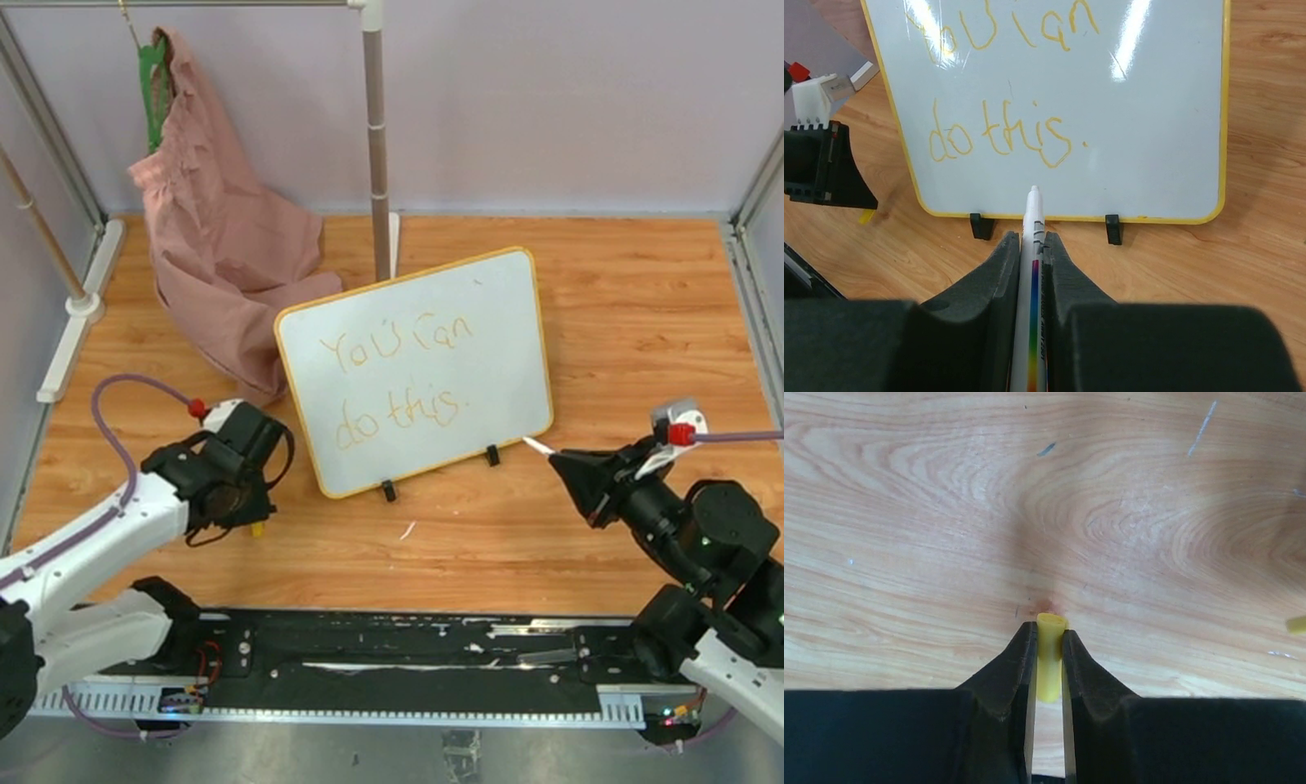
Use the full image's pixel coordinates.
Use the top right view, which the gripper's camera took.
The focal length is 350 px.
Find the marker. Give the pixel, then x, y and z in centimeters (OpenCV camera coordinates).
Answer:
(1033,269), at (-0.3, 2.3, 10.8)

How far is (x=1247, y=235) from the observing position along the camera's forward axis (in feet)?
1.078

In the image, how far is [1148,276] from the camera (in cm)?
34.2

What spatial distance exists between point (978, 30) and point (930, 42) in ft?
0.188

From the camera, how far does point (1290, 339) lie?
27.7 centimetres

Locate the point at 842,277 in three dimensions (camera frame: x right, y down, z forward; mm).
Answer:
(-278, 112, 480)

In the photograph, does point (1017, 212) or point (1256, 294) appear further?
point (1017, 212)

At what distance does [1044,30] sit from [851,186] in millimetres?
311

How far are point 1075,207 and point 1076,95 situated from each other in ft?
0.372

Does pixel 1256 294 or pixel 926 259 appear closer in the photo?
pixel 1256 294

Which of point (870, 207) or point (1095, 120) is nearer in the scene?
point (1095, 120)

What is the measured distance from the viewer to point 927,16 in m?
0.345

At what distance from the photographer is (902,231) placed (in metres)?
0.488

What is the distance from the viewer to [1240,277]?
1.024 feet

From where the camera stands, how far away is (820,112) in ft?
1.297

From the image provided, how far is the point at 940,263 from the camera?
17.15 inches

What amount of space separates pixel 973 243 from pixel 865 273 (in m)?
0.162

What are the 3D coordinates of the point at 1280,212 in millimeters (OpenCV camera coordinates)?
(224, 16, 330)
